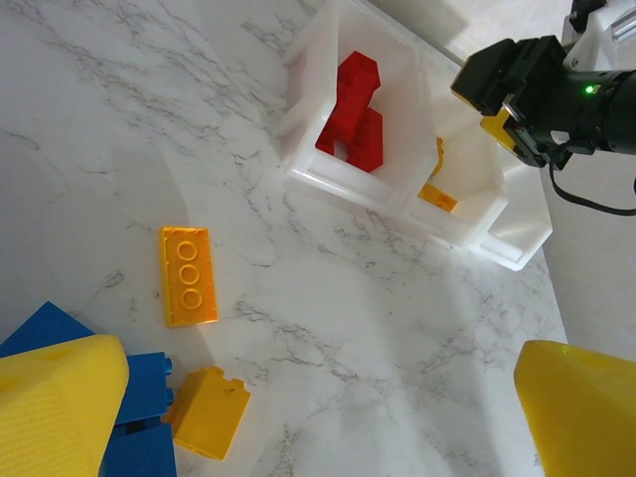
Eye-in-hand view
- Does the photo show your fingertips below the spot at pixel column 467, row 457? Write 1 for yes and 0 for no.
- 0.
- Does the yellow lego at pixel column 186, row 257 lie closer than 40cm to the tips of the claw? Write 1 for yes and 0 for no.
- 1
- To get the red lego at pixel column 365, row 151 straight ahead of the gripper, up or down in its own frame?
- Down.
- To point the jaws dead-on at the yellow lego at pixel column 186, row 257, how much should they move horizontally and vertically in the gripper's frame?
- Left by 8.9cm, then down by 6.4cm.
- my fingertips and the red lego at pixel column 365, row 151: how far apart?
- 30.8cm.
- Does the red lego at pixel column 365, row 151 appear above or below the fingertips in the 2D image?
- Above.
